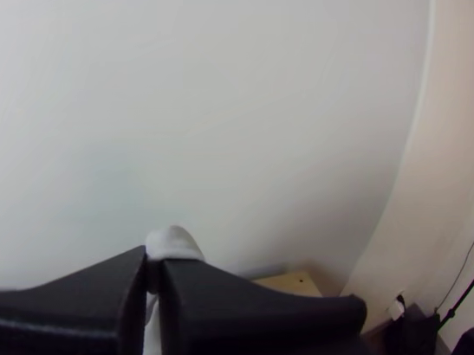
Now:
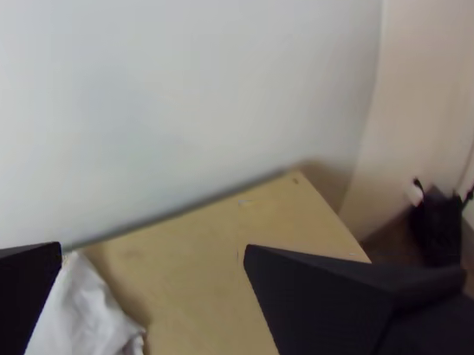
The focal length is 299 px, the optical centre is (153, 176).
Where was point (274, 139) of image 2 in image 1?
[287, 238]
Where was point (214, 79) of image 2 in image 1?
[253, 169]
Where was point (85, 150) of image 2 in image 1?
[115, 205]
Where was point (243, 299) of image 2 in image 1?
out of view
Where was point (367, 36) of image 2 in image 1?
[390, 155]
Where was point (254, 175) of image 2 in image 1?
[259, 268]
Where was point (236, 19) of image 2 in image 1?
[288, 118]
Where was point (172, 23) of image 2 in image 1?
[234, 108]
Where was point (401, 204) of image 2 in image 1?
[382, 317]
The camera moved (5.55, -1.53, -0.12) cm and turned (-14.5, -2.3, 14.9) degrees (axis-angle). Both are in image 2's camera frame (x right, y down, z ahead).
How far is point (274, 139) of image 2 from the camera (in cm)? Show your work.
Match in image 1: (287, 238)
Lens distortion: too large to triangulate
Estimated depth ≈ 48.1 cm
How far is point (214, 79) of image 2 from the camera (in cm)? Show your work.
Match in image 1: (253, 169)
Lens distortion: too large to triangulate
Estimated depth ≈ 37.9 cm
